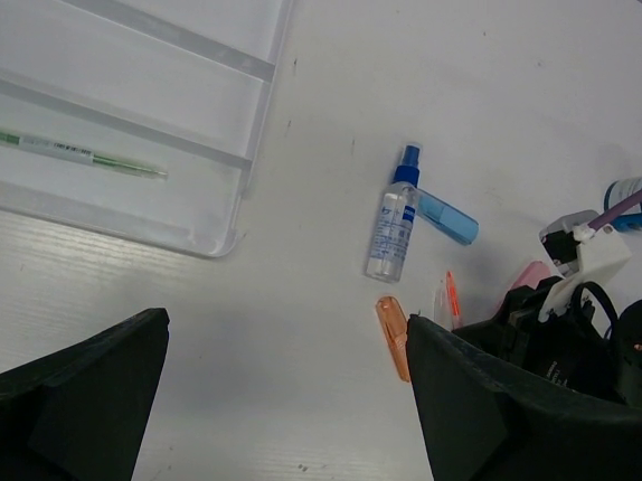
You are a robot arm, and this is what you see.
Distance from the claw tips to the green pen seen at (x=56, y=148) is estimated at 26.5 cm.
